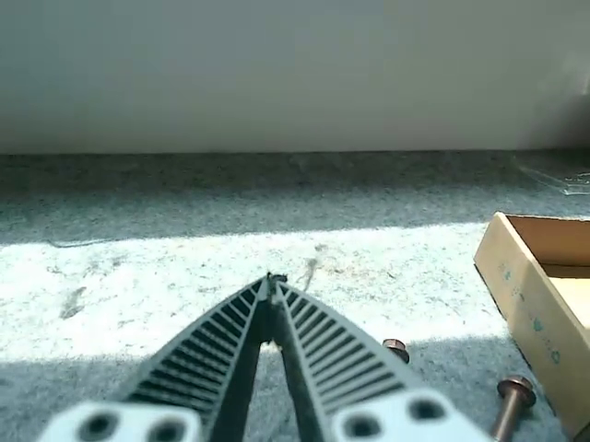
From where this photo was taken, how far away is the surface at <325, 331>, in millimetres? 98 millimetres
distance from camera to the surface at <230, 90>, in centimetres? 43.5 centimetres
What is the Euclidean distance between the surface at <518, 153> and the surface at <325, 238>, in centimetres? 33.5 centimetres
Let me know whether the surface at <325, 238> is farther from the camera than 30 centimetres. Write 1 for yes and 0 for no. 1
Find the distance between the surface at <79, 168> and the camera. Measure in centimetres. 41.8 centimetres
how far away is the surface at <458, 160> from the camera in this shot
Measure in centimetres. 50.8 centimetres
